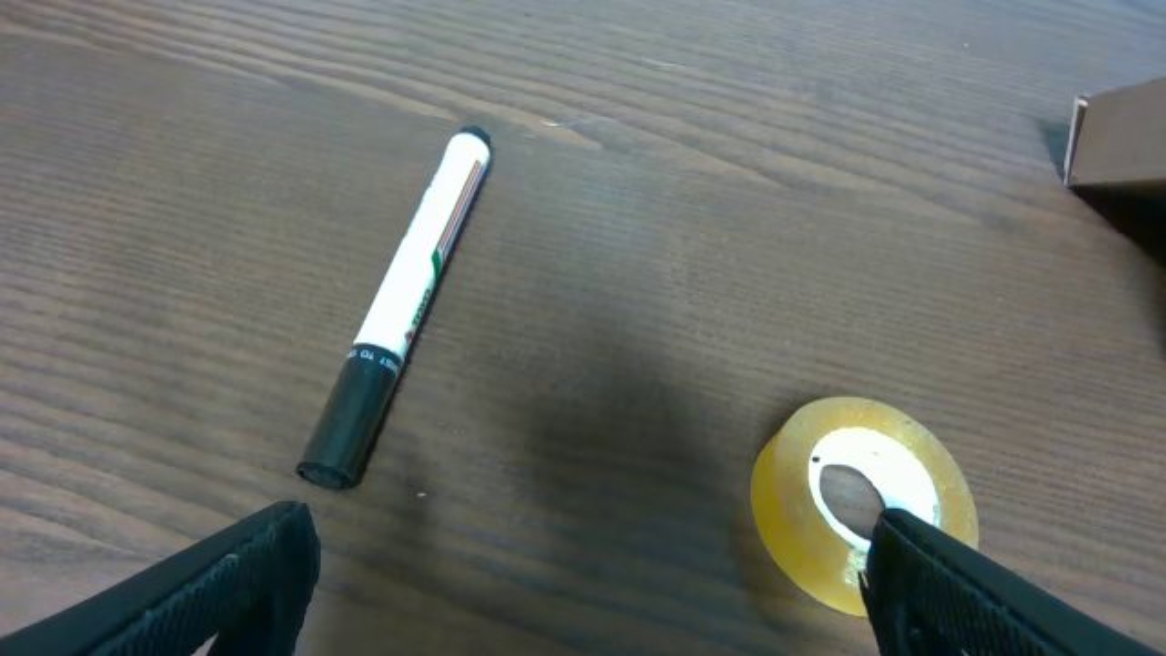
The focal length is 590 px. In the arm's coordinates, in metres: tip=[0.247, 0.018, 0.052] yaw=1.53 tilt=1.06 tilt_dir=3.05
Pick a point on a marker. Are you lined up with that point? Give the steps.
Marker: at (337, 452)
Where the gripper would land if lowered straight down: (555, 607)
Error right in the picture ≈ -0.059 m
Error up in the picture ≈ 0.035 m
Picture right, in the arm's axes = (cos(yaw), sin(yaw)) = (cos(1.53), sin(1.53)) = (0.041, 0.999)
Picture up, in the arm's axes = (-sin(yaw), cos(yaw)) = (-0.999, 0.041)
Move = error right × picture right + error up × picture up = -0.059 × (0.041, 0.999) + 0.035 × (-0.999, 0.041) = (-0.037, -0.058) m
Target = tip + move = (0.247, 0.018) + (-0.037, -0.058) = (0.210, -0.040) m
Distance to move = √((-0.037)² + (-0.058)²) = 0.069 m
Lined up (within 0.02 m)? 0.069 ≥ 0.02, so no
